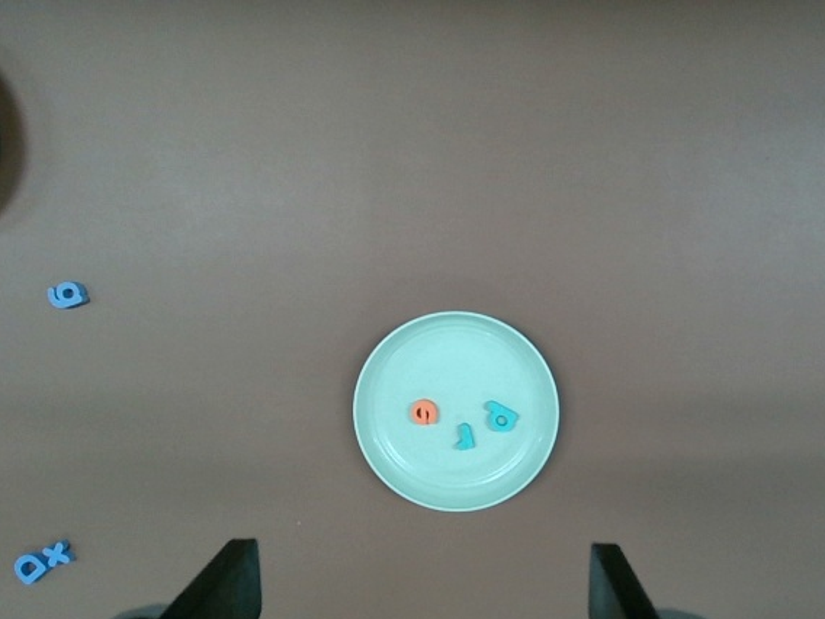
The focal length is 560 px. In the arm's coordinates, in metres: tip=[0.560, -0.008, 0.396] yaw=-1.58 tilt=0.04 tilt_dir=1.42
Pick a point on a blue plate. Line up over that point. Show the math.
Blue plate: pixel (465, 362)
Going straight down, the gripper lands at: (469, 367)
Error right in the picture: about -0.004 m
Error up in the picture: about 0.005 m
Picture right, in the arm's axes = (cos(yaw), sin(yaw)) = (cos(-1.58), sin(-1.58)) = (-0.009, -1.000)
Picture up, in the arm's axes = (-sin(yaw), cos(yaw)) = (1.000, -0.009)
Move = error right * picture right + error up * picture up = -0.004 * (-0.009, -1.000) + 0.005 * (1.000, -0.009) = (0.005, 0.004) m
Goal = tip + move = (0.560, -0.008) + (0.005, 0.004) = (0.565, -0.004) m
Length of the move = sqrt(0.005^2 + 0.004^2) = 0.006 m
Lined up before moving (within 0.02 m)? 0.006 < 0.02, so yes
